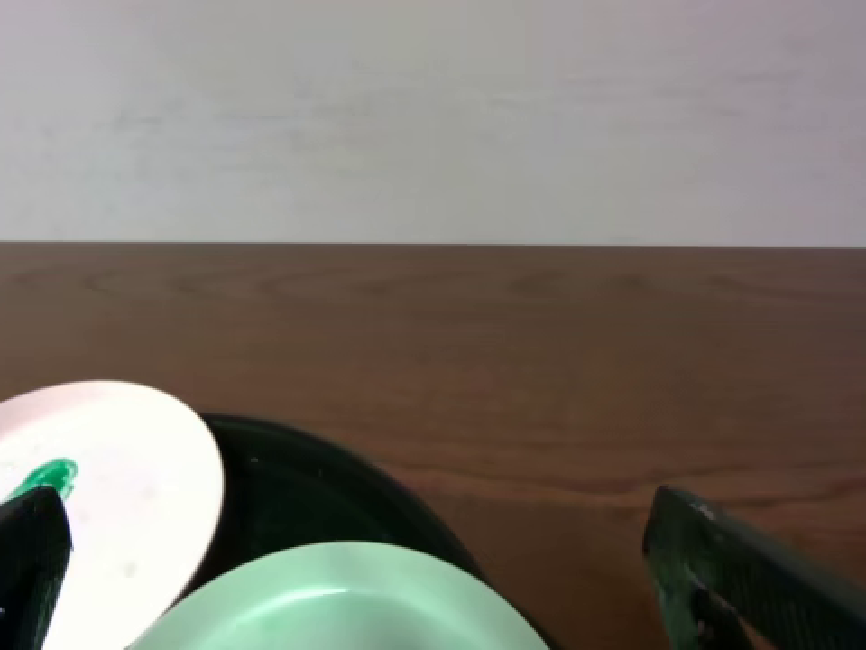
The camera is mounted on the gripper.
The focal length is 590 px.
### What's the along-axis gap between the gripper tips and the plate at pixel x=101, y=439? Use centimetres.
That'd be 21.3 cm.

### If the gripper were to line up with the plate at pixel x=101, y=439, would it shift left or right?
The plate at pixel x=101, y=439? left.

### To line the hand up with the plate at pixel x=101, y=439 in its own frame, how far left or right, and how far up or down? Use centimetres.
The gripper should go 14.6 cm left and 13.5 cm down.

